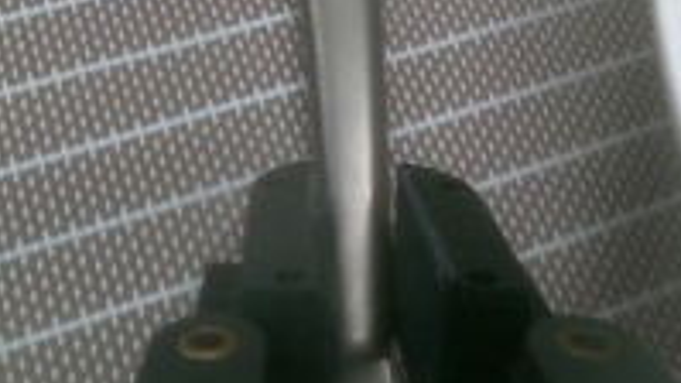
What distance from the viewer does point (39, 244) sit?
0.105 m

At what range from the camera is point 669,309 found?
119 millimetres

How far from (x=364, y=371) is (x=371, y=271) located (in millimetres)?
12

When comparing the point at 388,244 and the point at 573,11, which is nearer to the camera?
the point at 388,244

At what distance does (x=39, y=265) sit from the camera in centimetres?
10.4

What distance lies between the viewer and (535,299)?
0.075m

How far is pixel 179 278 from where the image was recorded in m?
0.107

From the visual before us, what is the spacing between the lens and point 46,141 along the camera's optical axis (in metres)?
0.109

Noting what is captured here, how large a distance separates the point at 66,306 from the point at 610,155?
89mm

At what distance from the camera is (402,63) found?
0.396 feet

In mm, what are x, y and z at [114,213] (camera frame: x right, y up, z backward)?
(-34, -3, -108)

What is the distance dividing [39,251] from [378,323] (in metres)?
0.050

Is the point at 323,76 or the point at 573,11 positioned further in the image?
the point at 573,11

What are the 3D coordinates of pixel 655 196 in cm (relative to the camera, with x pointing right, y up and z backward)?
(5.1, -0.1, -12.5)

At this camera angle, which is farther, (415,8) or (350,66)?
(415,8)

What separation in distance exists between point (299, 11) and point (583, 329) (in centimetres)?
6.4

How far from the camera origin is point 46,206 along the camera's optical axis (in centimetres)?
10.6

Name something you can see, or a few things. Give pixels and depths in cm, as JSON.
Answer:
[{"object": "metal utensil", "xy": [337, 29], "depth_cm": 10.6}]
